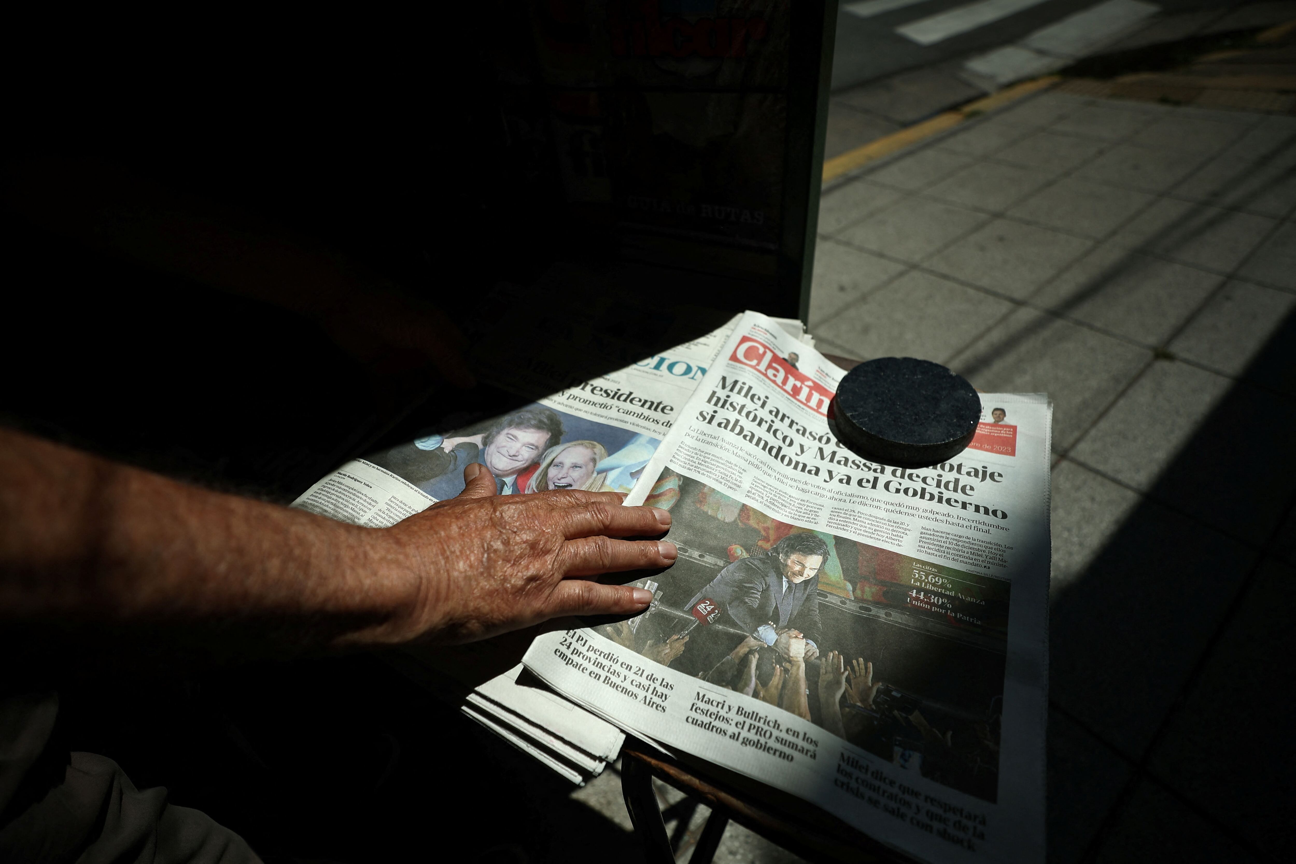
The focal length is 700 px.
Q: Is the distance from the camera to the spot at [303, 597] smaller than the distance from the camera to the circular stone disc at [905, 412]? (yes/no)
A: yes
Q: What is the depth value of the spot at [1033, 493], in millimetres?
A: about 556 millimetres
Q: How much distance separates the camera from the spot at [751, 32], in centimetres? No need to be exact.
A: about 56 centimetres
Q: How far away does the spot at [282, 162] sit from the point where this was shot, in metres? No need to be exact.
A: about 0.70 metres
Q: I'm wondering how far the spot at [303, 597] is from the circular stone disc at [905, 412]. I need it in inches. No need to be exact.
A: about 19 inches
